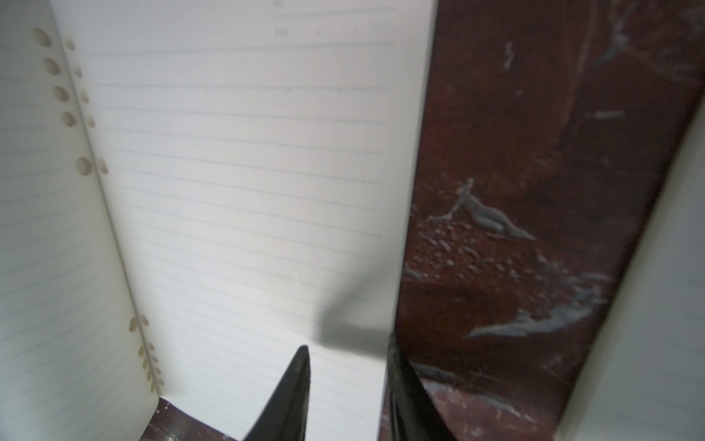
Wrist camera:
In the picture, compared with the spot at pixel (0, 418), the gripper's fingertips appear higher.
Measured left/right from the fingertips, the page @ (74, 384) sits 13 centimetres to the left.
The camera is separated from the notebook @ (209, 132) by 9 centimetres.
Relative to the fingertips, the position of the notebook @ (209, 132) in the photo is higher.
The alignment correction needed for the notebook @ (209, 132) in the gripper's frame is 5 centimetres to the left and 7 centimetres up.
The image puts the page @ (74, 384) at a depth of 11 centimetres.
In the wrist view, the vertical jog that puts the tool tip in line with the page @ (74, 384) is 3 centimetres down.
